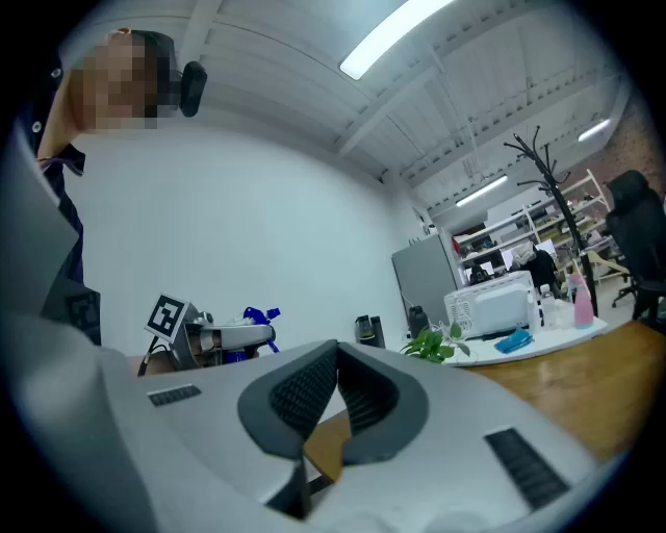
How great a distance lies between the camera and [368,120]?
1.16 meters

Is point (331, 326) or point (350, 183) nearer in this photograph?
point (331, 326)

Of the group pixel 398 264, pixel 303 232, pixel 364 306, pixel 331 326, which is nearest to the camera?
pixel 331 326

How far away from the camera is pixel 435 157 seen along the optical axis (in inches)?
71.93

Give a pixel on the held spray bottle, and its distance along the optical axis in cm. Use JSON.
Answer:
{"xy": [257, 315], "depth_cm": 23.3}

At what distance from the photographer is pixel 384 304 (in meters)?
1.19

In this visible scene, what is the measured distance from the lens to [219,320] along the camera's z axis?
0.53 meters

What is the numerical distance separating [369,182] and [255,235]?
1611mm

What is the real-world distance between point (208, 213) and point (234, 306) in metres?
0.47

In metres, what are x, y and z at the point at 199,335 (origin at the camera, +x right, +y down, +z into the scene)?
(-0.186, 0.098, 0.165)

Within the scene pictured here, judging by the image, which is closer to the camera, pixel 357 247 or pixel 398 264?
pixel 357 247

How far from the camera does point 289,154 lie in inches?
43.99

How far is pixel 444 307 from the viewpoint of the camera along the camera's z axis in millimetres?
1061

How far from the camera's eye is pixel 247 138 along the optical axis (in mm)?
901

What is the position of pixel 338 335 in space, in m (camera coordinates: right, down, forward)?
(0.022, 0.411, 0.853)

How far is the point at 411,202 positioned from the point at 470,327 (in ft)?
5.84

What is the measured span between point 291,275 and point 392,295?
90.1 cm

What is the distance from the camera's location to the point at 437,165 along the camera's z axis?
188.4 cm
